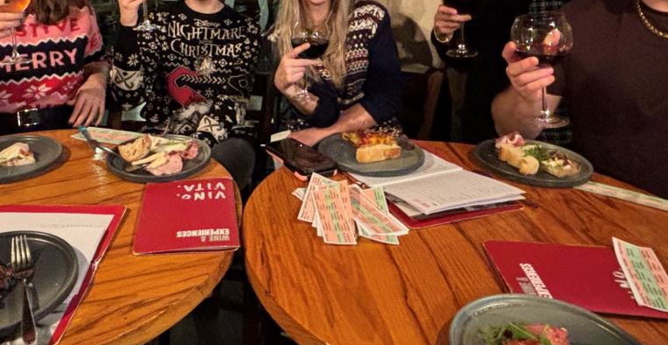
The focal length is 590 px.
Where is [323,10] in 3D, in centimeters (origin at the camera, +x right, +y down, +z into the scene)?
(-6, -69, 249)

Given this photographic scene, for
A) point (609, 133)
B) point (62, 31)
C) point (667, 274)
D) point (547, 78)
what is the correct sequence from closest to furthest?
point (667, 274), point (547, 78), point (609, 133), point (62, 31)

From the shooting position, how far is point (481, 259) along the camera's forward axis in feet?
4.26

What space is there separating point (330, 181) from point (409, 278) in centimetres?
42

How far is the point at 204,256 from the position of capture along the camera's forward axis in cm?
119

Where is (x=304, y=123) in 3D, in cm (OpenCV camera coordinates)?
(-14, -21, 253)

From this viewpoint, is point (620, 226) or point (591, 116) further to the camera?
point (591, 116)

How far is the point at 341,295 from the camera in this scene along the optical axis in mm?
1129

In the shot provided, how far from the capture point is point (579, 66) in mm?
2004

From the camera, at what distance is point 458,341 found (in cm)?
100

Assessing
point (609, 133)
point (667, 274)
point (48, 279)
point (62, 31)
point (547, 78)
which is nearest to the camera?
point (48, 279)

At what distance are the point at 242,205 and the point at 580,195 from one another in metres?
0.86

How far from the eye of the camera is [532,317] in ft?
3.58

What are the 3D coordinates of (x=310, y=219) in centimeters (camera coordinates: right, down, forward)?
(-6, 10, 138)

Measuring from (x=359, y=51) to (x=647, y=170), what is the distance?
3.79 ft

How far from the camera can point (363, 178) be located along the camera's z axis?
1.62 metres

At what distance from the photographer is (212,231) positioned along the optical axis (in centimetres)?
127

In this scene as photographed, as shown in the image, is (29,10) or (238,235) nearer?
(238,235)

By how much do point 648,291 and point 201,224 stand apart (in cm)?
86

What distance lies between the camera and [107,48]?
378cm

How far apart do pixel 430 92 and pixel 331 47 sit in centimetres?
67

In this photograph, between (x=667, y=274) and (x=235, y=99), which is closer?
(x=667, y=274)

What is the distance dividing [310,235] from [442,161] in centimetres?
60
